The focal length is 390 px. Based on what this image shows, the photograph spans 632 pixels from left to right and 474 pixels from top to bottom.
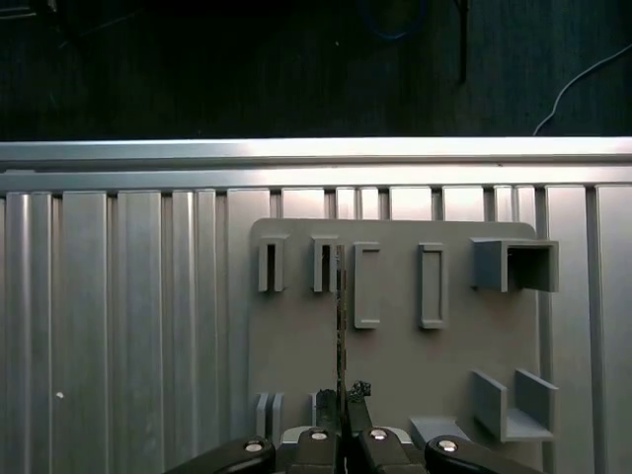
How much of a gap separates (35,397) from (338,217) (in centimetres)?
25.3

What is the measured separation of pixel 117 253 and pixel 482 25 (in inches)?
50.34

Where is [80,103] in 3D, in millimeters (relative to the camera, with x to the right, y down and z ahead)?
(-656, -390, 1084)

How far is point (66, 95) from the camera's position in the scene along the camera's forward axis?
1083mm

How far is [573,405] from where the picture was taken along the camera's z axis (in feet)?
0.951

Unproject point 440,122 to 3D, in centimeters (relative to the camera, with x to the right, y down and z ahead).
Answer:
(36.8, -34.8, 113.6)

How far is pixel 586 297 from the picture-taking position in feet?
0.959

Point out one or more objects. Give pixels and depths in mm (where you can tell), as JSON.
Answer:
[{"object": "grey fixture plate", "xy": [395, 366], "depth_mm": 279}, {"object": "ram", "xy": [341, 297]}]

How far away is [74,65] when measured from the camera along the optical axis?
1086 mm

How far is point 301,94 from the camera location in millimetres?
1112

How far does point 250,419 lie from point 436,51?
1.178 metres

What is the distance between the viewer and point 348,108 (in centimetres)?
111.8

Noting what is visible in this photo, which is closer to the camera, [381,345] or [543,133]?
[381,345]

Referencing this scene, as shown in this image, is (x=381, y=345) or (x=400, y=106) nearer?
(x=381, y=345)

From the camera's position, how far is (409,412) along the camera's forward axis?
0.916 ft

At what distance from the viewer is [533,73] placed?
3.826 ft

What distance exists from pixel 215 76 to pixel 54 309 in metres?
0.979
